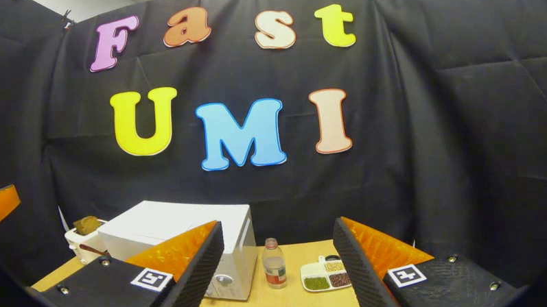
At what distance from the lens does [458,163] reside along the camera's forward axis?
0.529m

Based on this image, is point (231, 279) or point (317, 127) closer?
point (231, 279)

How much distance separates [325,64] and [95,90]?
1.068m

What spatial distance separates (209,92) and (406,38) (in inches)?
33.98

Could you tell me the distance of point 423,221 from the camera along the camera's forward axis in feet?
2.132

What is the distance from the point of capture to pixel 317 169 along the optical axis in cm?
87.7

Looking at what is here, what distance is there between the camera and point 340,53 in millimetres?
834

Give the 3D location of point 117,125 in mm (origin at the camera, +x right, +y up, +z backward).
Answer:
(-670, 116, -758)

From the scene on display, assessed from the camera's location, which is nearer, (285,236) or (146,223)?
(146,223)

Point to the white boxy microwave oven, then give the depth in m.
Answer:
(176, 219), 0.560 m

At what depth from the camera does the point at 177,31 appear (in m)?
0.745

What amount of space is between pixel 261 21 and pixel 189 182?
2.753 feet

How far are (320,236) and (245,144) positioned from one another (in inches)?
22.63

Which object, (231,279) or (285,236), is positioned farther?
(285,236)

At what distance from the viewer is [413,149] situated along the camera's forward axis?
2.354 ft

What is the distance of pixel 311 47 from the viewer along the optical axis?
2.694 feet

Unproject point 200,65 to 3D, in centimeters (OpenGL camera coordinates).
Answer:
(-30.1, 39.9, -78.3)

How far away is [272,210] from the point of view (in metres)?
0.880
